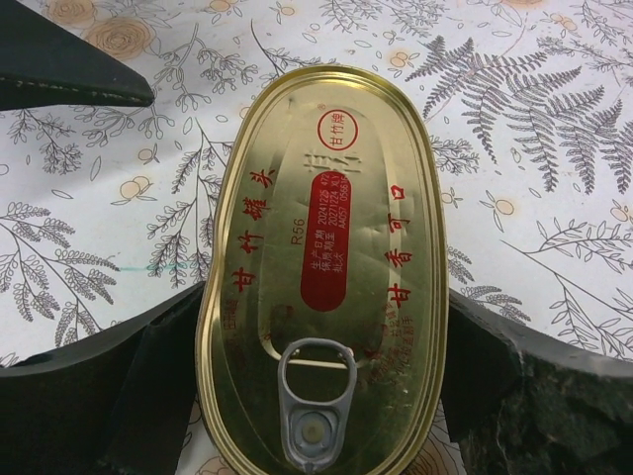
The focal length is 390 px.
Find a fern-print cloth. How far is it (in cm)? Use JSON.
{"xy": [519, 84], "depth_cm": 21.9}
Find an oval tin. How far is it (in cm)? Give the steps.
Location: (330, 244)
Opposite edges: (211, 270), (446, 270)
Apparent size = 446 - 211 = 235 px
True size ≈ 7.0 cm
Depth = focal length × true size / apparent size = 390 × 7.0 / 235 = 11.6 cm
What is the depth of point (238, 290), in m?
0.112
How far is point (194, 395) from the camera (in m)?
0.128
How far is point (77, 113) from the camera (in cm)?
19.2
